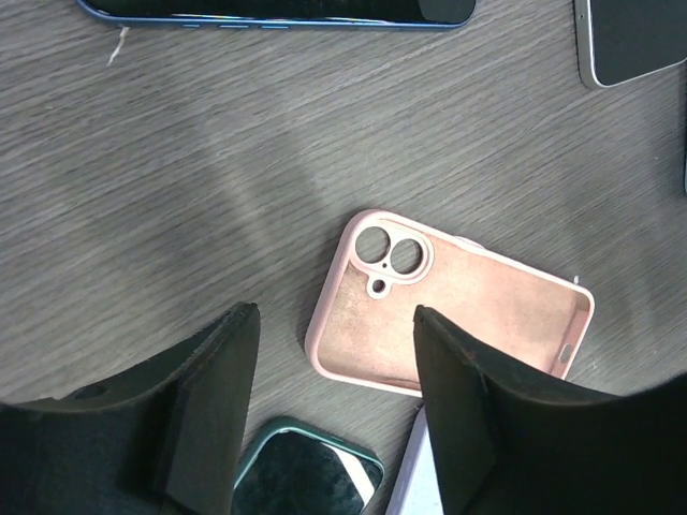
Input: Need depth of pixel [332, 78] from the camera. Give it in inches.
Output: about 6.4 in
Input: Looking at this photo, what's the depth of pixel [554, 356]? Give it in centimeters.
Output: about 23.8 cm
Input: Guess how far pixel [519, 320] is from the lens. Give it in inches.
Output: about 8.8 in
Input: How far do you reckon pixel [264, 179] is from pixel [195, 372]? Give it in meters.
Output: about 0.094 m
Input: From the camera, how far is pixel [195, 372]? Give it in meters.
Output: about 0.086 m
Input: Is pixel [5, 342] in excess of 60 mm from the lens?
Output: yep
